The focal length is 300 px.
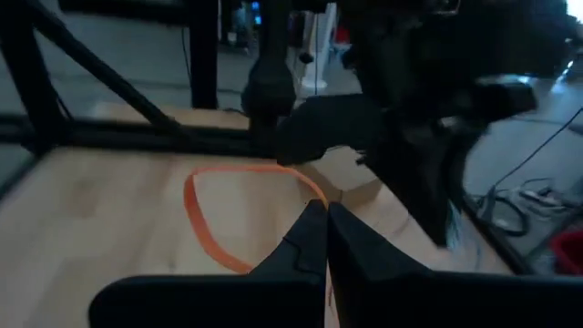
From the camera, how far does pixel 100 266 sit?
1.135 feet

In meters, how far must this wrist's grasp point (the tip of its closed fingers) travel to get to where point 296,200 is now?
0.383

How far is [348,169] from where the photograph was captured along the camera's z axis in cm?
49.9

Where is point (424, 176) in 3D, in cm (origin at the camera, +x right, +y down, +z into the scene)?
(7.8, 0.7, 17.6)

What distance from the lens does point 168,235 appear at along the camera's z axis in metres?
0.397

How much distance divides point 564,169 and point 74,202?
9.842ft

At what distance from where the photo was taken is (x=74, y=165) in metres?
0.478

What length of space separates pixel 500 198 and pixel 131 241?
2.113 m

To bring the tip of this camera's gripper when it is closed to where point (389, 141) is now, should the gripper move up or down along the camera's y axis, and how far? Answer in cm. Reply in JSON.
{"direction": "up", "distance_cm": 3.3}

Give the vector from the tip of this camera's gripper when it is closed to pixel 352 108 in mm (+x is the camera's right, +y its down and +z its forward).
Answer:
(19, -47, 39)

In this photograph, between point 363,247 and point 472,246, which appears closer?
point 363,247

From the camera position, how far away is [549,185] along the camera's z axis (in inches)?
80.21

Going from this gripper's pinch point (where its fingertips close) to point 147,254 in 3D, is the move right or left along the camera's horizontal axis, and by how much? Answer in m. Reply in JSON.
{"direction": "left", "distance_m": 0.195}

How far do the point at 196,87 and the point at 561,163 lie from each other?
2812mm

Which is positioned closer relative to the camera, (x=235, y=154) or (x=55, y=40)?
(x=55, y=40)

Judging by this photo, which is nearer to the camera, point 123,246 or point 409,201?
point 409,201

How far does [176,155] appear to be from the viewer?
1.776ft

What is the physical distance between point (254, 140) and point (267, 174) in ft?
0.234

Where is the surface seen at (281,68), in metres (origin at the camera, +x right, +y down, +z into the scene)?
(-0.020, -0.157, 0.480)

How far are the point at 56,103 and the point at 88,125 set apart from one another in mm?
68

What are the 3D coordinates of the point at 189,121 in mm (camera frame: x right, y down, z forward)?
(-225, -94, 637)

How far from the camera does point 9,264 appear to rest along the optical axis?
1.089ft

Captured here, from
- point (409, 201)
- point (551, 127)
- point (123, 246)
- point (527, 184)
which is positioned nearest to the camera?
point (409, 201)

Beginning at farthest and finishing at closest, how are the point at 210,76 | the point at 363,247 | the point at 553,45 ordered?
the point at 210,76 > the point at 553,45 > the point at 363,247

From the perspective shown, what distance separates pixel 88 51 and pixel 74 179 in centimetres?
19.5

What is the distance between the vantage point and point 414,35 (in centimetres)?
16.9

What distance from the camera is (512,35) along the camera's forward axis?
134 millimetres
